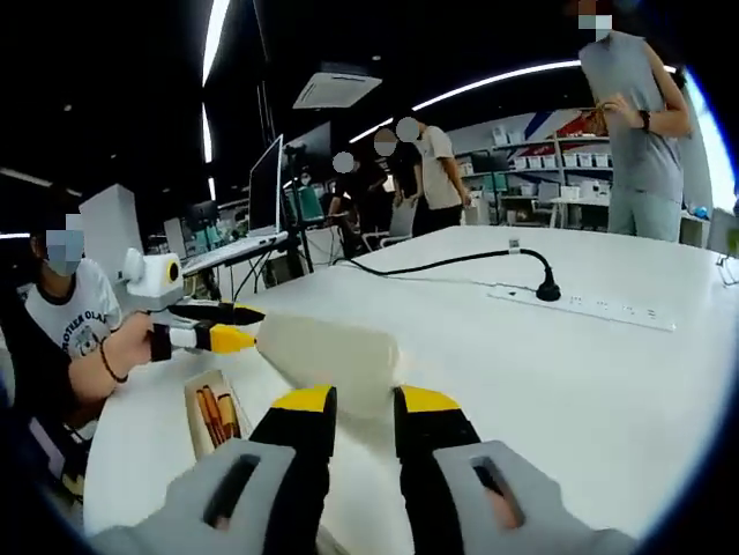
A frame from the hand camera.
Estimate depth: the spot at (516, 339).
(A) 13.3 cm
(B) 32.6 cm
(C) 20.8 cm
C
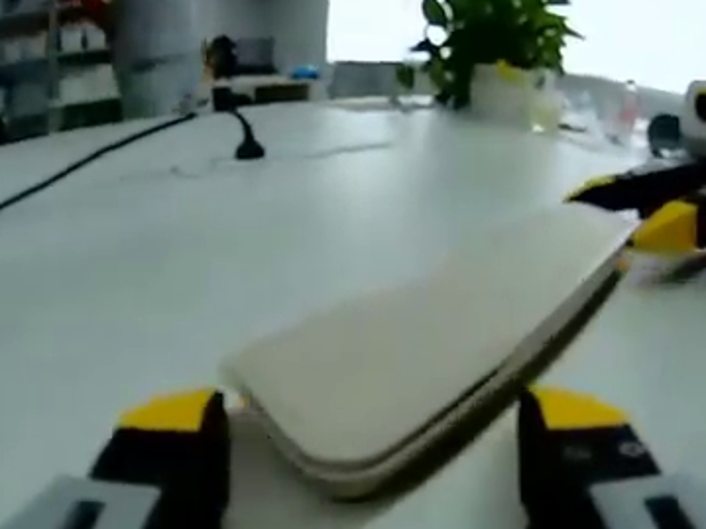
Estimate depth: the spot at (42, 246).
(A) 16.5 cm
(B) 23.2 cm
B
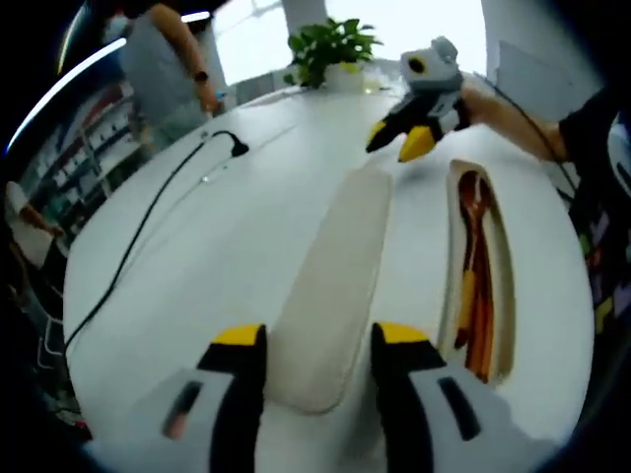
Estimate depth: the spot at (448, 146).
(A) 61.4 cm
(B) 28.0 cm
B
